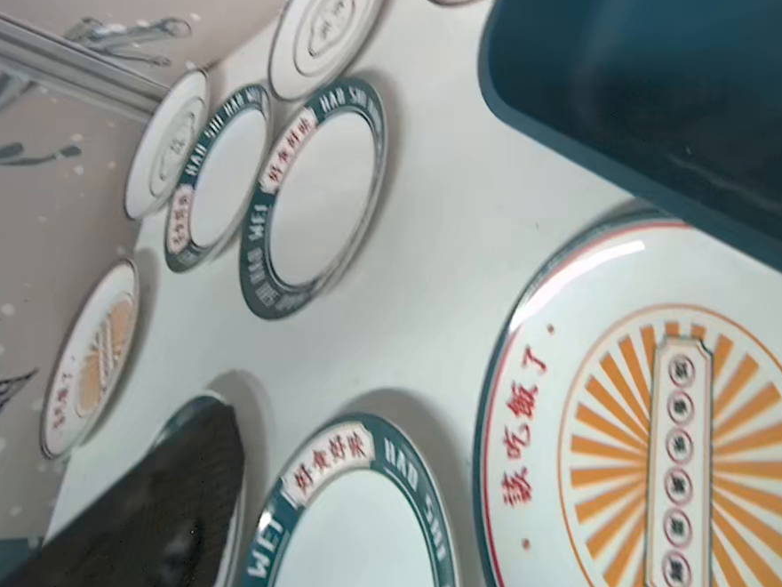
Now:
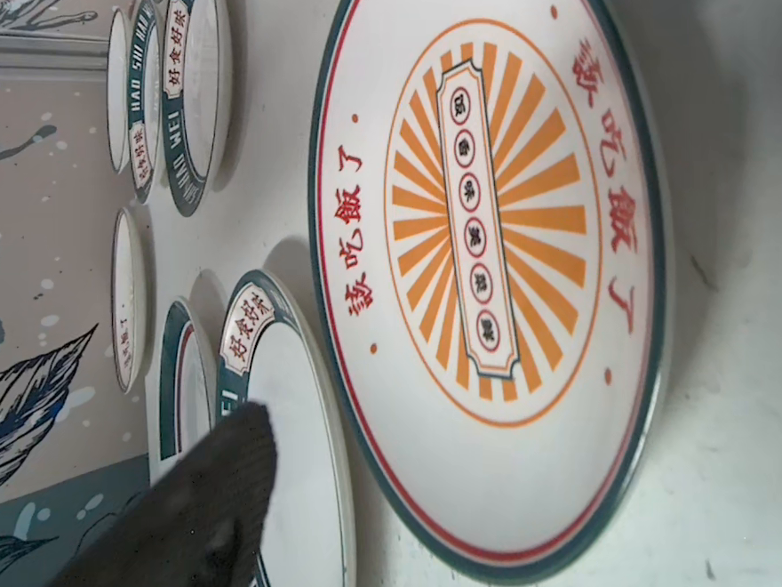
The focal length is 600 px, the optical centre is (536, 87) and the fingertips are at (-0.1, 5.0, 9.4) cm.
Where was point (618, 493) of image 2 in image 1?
out of view
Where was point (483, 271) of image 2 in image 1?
[682, 519]
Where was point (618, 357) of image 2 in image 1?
out of view
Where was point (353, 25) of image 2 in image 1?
[581, 259]
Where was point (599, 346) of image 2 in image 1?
out of view
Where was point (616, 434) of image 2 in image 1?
out of view
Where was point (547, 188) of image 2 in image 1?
[771, 476]
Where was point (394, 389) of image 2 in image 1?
out of view
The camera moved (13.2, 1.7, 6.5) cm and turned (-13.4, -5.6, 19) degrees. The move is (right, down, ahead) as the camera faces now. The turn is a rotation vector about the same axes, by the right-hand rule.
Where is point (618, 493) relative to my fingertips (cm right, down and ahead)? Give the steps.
Same point in image 1: out of view, so can't triangulate
Estimated depth ≈ 12.0 cm
Right of the camera ≈ 1.6 cm
Down from the camera ≈ 7.6 cm
Offset = (right, down, depth) - fingertips = (1.6, 7.6, 12.0) - (-0.1, 5.0, 9.4) = (1.7, 2.6, 2.6) cm
Would the fingertips close on that exact spot? no
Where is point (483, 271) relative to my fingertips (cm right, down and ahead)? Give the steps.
Same point in image 1: (682, 519)
Lens distortion: small
Without the rotation = (682, 519) rotated by (13.4, 5.6, -19) degrees = (826, 276)
Disparity in x = 826 - 483 = 343 px
Pixels from centre = 826 - 536 = 290 px
Depth = (focal length × move right - pixels from centre × move ahead) / disparity = (600 × 13.2 - 290 × 6.5) / 343 = (7920 - 1885) / 343 = 6035 / 343 = 17.6 cm
Right of the camera ≈ -1.5 cm
Down from the camera ≈ 5.1 cm
Offset = (right, down, depth) - fingertips = (-1.5, 5.1, 17.6) - (-0.1, 5.0, 9.4) = (-1.4, 0.1, 8.2) cm
Would the fingertips close on that exact spot? no
